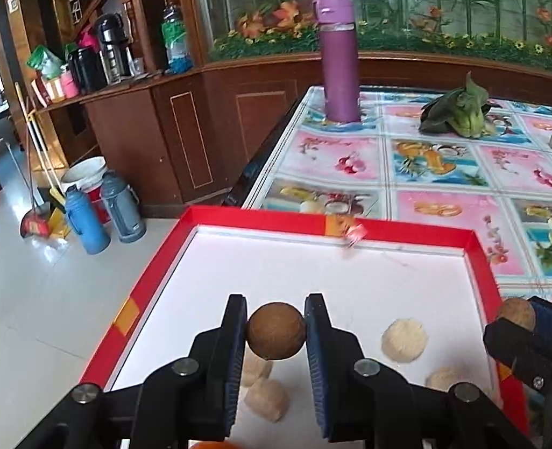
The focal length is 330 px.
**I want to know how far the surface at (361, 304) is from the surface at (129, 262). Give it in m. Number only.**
1.438

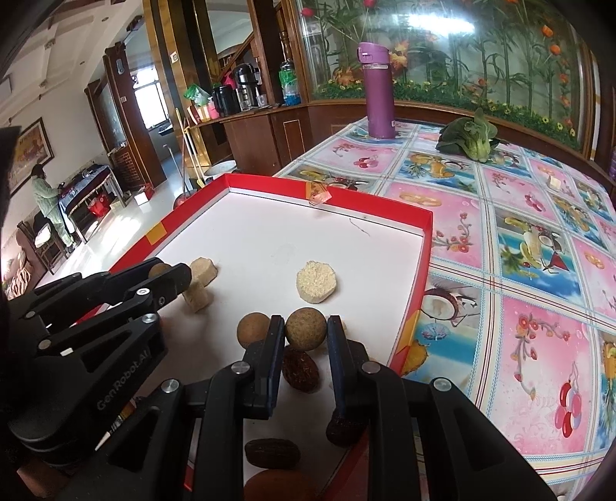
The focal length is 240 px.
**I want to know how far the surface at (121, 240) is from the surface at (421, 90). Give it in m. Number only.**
2.839

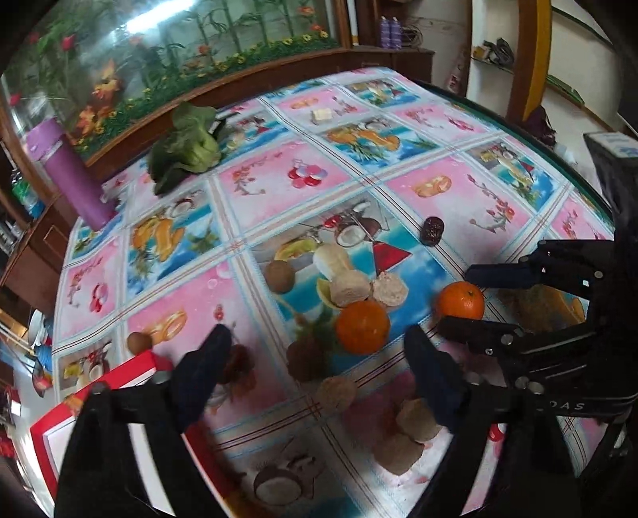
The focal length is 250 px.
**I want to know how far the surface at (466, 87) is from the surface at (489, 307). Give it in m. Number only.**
1.412

